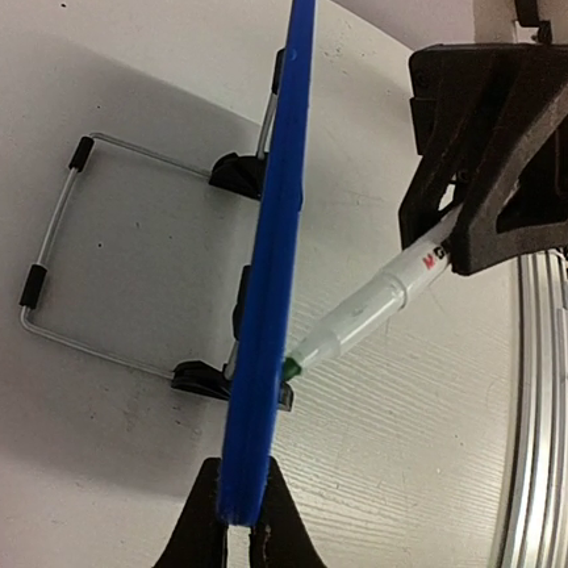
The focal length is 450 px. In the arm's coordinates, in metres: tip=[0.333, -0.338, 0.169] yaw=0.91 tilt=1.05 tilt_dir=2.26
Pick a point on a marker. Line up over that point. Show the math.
Marker: pixel (405, 278)
Where the gripper would land: (144, 482)
Offset right in the picture ≈ 0.023 m
Offset up in the picture ≈ 0.037 m
Picture right, in the arm's axes = (cos(yaw), sin(yaw)) = (cos(0.91), sin(0.91)) = (0.614, 0.790)
Picture up, in the arm's axes = (-sin(yaw), cos(yaw)) = (-0.790, 0.614)
Move = offset right * picture right + offset up * picture up = 0.023 * (0.614, 0.790) + 0.037 * (-0.790, 0.614) = (-0.015, 0.041) m
Target = tip + move = (0.333, -0.338) + (-0.015, 0.041) = (0.318, -0.297) m
Distance to move = sqrt((-0.015)^2 + 0.041^2) = 0.044 m
Lined up before moving (within 0.02 m)? 0.044 >= 0.02, so no
